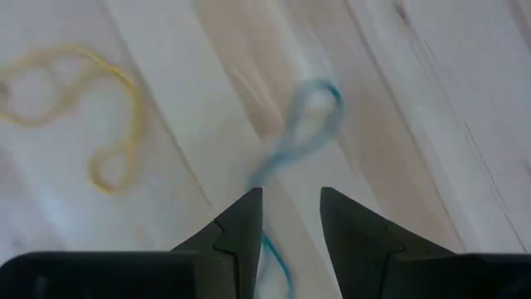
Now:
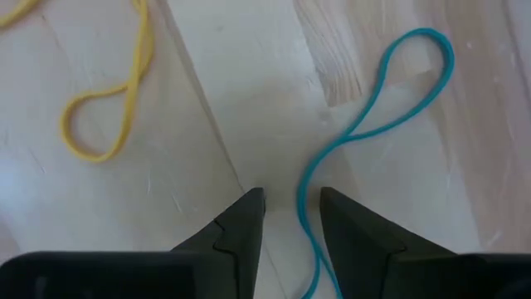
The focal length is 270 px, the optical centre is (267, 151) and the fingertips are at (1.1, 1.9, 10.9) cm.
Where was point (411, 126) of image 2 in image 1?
[324, 152]
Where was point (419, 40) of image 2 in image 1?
[318, 91]
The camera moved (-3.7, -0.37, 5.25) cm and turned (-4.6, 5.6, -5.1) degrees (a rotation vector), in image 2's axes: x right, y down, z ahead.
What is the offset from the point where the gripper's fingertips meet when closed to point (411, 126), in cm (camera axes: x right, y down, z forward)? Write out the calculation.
Match in image 1: (324, 152)
Lens distortion: small
Corrected for the turn = (324, 152) rotated by (4.6, -5.6, 5.1) degrees = (298, 134)
Shift in x = 298 - 411 = -113 px
Pixels from centre = 298 - 267 = 31 px
Depth = (focal length * move right - pixels from centre * move ahead) / shift = (270 * (-3.7) - 31 * 5.25) / (-113) = (-999 - 162.75) / (-113) = -1161.75 / (-113) = 10.3 cm
Right of the camera = (x - centre x) * depth / focal length = (411 - 267) * 10.3 / 270 = 5.5 cm
Down from the camera = (y - centre y) * depth / focal length = (126 - 151) * 10.3 / 270 = -1.0 cm
Offset = (right, down, depth) - fingertips = (5.5, -1.0, 10.3) - (1.1, 1.9, 10.9) = (4.4, -2.9, -0.6) cm
Is that point where the fingertips would close? no
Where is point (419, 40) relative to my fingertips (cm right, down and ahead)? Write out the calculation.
Match in image 1: (318, 91)
Lens distortion: small
Corrected for the turn = (318, 91) rotated by (4.6, -5.6, 5.1) degrees = (298, 73)
Shift in x = 298 - 419 = -121 px
Pixels from centre = 298 - 267 = 31 px
Depth = (focal length * move right - pixels from centre * move ahead) / shift = (270 * (-3.7) - 31 * 5.25) / (-121) = (-999 - 162.75) / (-121) = -1161.75 / (-121) = 9.6 cm
Right of the camera = (x - centre x) * depth / focal length = (419 - 267) * 9.6 / 270 = 5.4 cm
Down from the camera = (y - centre y) * depth / focal length = (40 - 151) * 9.6 / 270 = -3.9 cm
Offset = (right, down, depth) - fingertips = (5.4, -3.9, 9.6) - (1.1, 1.9, 10.9) = (4.3, -5.8, -1.3) cm
Is that point where the fingertips would close? no
